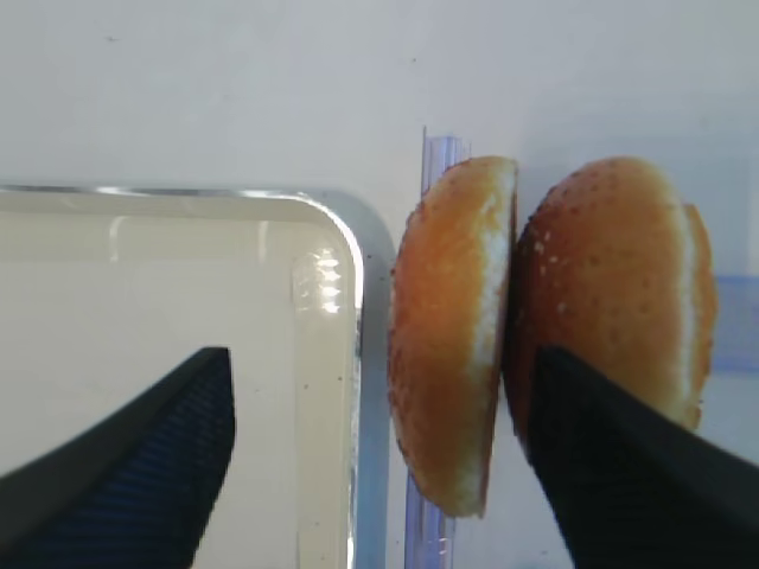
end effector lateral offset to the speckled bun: Right: 2 inches.
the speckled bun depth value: 5 inches.
